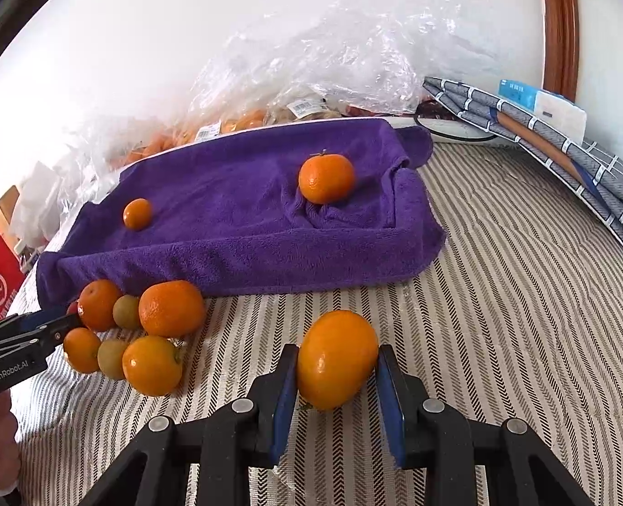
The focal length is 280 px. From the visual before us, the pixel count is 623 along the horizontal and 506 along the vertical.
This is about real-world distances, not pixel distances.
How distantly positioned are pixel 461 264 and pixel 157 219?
0.28 meters

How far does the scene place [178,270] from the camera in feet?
0.53

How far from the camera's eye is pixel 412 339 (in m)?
0.13

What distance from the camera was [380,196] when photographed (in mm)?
204

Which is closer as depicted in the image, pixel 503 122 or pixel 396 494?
pixel 396 494

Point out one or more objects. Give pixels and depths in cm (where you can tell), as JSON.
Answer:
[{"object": "plain white wall", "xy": [149, 62]}, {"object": "striped quilted bedcover", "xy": [537, 290], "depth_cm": 13.2}]

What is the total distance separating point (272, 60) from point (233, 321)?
1.357 ft

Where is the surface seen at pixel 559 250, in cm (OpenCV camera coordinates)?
(18.5, -0.7, 15.1)

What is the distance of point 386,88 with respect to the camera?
29.2 cm

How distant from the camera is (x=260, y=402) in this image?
0.08m

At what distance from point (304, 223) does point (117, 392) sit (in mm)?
172

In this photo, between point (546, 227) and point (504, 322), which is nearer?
point (504, 322)

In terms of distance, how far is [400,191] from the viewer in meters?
0.17

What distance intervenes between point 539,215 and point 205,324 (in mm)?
272

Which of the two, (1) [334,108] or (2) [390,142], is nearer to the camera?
(2) [390,142]

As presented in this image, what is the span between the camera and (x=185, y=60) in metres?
0.39

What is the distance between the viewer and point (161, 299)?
137 millimetres

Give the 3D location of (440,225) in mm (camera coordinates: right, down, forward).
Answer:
(88, -20, 179)
